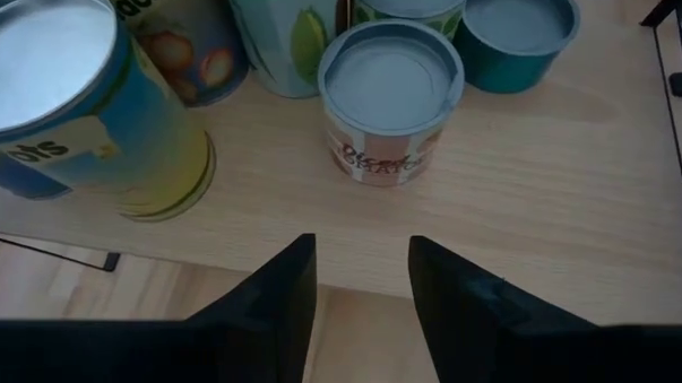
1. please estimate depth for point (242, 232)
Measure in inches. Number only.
7.8
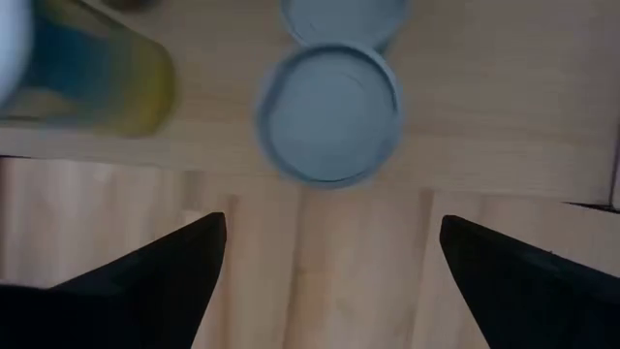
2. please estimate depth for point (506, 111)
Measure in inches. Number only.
7.0
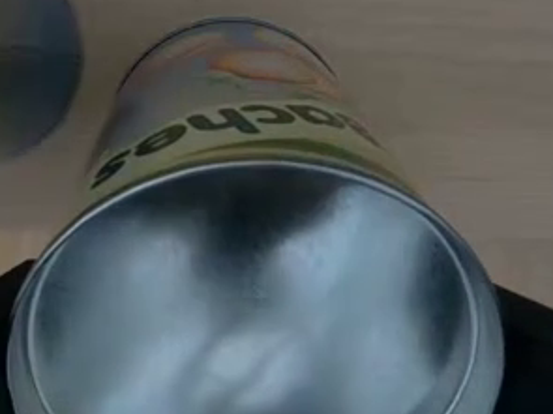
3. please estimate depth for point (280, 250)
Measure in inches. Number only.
3.1
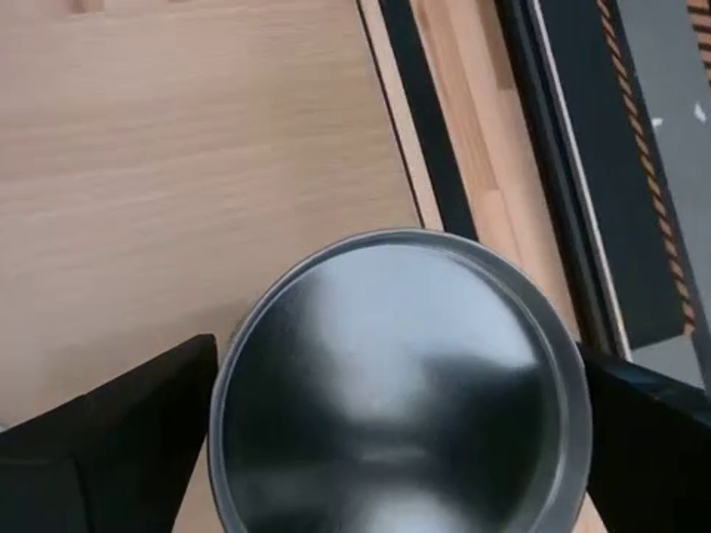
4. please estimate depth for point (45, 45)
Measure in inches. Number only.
6.6
